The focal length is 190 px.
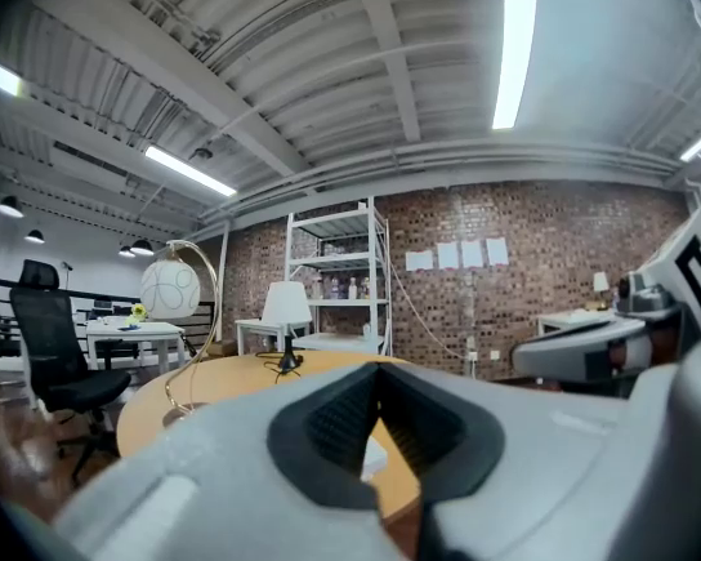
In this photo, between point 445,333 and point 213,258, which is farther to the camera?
point 213,258

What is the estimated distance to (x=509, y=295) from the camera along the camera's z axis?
154.6 centimetres

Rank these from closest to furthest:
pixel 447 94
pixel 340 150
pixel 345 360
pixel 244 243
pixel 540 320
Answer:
pixel 345 360 → pixel 447 94 → pixel 540 320 → pixel 340 150 → pixel 244 243

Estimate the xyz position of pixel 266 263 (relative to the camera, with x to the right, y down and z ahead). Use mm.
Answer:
(-1203, -229, 2656)

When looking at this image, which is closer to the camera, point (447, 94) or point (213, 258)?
point (447, 94)

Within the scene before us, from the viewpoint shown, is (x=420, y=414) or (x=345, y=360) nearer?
(x=420, y=414)

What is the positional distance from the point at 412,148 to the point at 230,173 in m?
2.45

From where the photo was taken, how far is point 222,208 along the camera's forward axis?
2.69m

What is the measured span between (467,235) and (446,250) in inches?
10.79

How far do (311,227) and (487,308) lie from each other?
1.98 metres

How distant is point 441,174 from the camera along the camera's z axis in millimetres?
1862

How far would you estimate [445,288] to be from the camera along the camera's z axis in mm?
1802

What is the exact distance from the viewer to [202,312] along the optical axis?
2.94m

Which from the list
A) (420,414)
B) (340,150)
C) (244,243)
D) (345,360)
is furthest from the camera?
(244,243)

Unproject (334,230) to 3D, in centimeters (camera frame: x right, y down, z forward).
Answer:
(-18.0, -54.7, 206.4)

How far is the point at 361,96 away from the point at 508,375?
301.8 centimetres

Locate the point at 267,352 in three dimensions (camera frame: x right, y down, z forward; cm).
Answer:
(-42.2, 36.7, 92.6)

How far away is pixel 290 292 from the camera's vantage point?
0.73 m

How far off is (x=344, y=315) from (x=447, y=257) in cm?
127.4

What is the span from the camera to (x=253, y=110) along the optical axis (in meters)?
1.12

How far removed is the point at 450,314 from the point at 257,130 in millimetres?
2590

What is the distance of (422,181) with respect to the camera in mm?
1941

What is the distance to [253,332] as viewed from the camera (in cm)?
211.1
